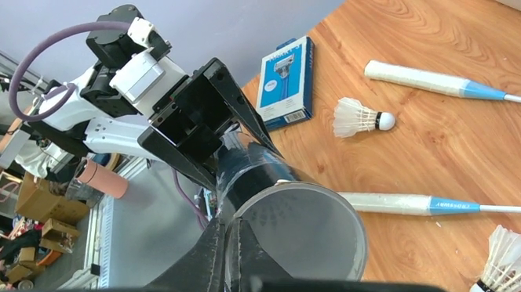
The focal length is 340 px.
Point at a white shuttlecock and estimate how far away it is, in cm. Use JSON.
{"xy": [355, 117], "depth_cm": 50.6}
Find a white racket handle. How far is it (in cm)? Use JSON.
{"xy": [439, 82], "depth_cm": 46.3}
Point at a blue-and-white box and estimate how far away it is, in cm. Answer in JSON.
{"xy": [284, 106], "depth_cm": 64.3}
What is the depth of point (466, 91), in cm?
43.6
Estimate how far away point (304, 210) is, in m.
0.171
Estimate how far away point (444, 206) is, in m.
0.390
